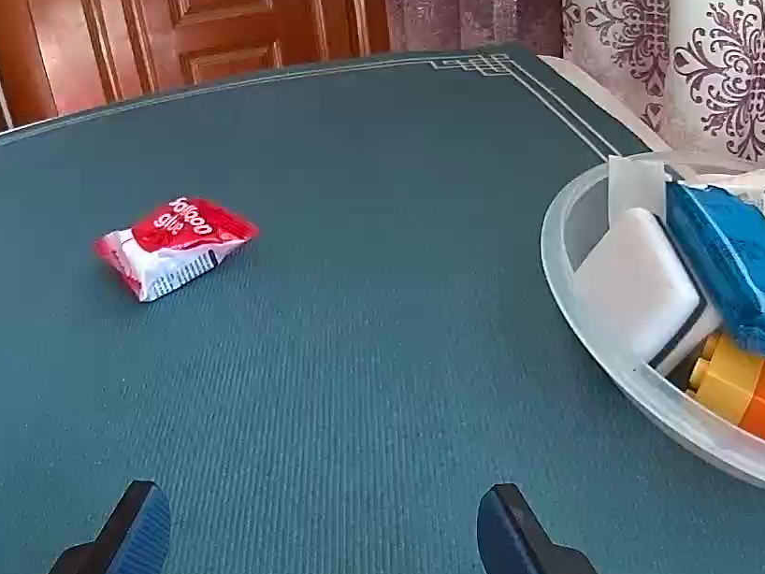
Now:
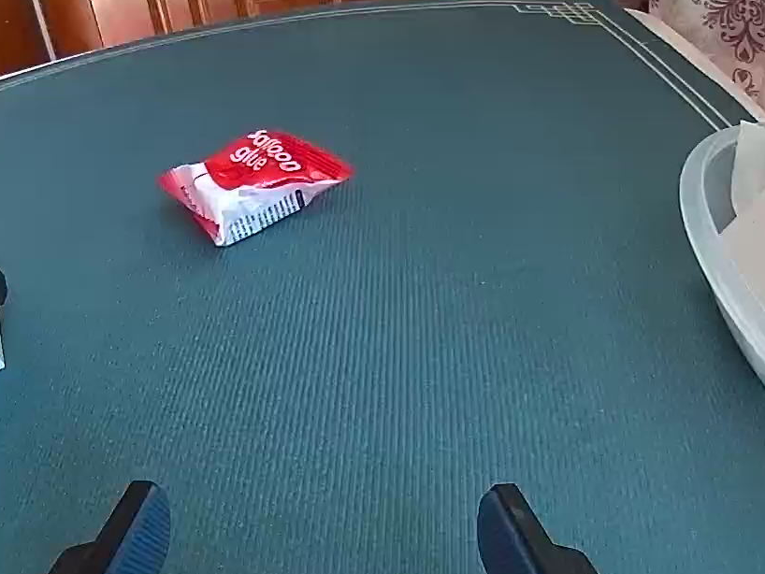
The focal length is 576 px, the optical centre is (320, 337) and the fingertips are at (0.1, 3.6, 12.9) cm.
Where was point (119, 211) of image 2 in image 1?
[61, 272]
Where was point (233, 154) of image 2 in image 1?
[156, 220]
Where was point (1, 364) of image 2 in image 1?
out of view
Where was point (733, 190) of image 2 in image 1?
[609, 218]
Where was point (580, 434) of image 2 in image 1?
[442, 443]
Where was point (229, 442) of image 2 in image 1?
[156, 467]
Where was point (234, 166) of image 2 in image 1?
[156, 231]
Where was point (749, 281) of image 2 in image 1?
[595, 302]
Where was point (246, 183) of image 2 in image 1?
[165, 246]
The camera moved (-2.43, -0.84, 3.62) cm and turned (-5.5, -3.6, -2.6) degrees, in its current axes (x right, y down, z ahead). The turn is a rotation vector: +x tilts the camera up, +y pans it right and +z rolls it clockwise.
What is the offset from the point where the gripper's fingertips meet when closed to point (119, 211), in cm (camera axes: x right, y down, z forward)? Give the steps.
Match in image 1: (61, 272)
Lens distortion: too large to triangulate
Depth: about 28.8 cm
Right of the camera: about -10.7 cm
Down from the camera: about -6.7 cm
From the fingertips = (right, down, depth) - fingertips = (-10.7, -6.7, 28.8) - (0.1, 3.6, 12.9) = (-10.8, -10.3, 15.9) cm
Between the fingers? no
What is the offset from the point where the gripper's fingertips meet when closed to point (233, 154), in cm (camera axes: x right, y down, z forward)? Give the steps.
Match in image 1: (156, 220)
Lens distortion: too large to triangulate
Depth: about 25.8 cm
Right of the camera: about -4.1 cm
Down from the camera: about -8.6 cm
From the fingertips = (right, down, depth) - fingertips = (-4.1, -8.6, 25.8) - (0.1, 3.6, 12.9) = (-4.2, -12.2, 12.9) cm
Between the fingers? no
